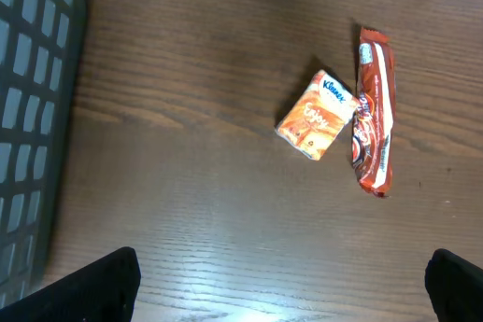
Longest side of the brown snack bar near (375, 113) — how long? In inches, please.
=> I'd guess 6.5in.
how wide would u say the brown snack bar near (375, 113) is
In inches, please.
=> Close to 1.5in.
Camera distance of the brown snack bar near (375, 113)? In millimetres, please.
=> Close to 304mm.
